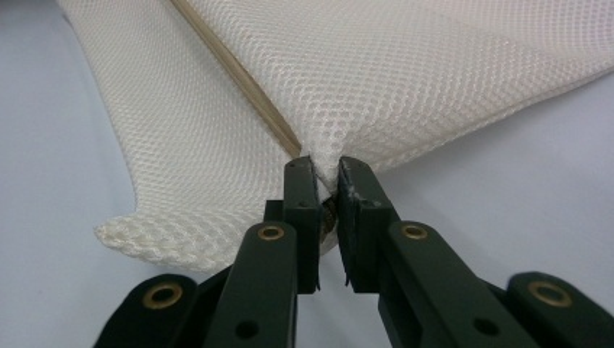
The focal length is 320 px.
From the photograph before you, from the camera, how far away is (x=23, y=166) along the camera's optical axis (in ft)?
0.61

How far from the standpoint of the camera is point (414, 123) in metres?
0.13

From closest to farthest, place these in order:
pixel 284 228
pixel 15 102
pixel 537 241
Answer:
pixel 284 228 < pixel 537 241 < pixel 15 102

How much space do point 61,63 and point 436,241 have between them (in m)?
0.28

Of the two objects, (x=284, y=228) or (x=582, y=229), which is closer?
(x=284, y=228)

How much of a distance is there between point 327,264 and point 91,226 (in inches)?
4.84

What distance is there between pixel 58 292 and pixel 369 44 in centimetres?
20.5

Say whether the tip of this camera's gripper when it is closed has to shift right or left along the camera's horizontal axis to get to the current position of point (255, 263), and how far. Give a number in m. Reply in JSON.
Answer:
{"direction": "left", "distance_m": 0.019}

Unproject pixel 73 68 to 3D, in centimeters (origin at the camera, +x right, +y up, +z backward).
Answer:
(-17.0, 7.6, -22.7)

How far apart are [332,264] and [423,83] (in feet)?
0.32

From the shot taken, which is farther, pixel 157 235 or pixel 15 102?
pixel 15 102

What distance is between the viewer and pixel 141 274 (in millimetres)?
142

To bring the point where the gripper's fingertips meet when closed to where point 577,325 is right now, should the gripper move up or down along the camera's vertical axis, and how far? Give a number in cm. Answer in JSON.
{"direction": "down", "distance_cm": 1.8}

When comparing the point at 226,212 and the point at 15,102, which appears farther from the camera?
the point at 15,102

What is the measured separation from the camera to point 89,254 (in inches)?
5.98

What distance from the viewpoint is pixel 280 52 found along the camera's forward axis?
0.17 metres

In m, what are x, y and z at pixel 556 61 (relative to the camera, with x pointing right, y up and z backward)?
(0.144, 0.064, -0.180)

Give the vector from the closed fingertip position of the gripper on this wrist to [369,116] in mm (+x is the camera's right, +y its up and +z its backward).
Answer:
(17, 30, -18)

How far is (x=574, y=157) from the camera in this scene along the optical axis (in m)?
0.15

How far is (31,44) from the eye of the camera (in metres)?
0.25

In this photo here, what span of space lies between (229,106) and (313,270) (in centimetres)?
14.5

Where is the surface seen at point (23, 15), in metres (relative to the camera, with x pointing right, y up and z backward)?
(-0.248, 0.139, -0.275)

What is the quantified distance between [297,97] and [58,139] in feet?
0.52

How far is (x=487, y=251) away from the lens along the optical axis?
0.432 ft

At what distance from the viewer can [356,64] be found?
0.556 feet

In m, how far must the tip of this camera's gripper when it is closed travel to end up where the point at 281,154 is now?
0.06

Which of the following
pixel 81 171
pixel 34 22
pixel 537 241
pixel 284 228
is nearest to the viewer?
pixel 284 228
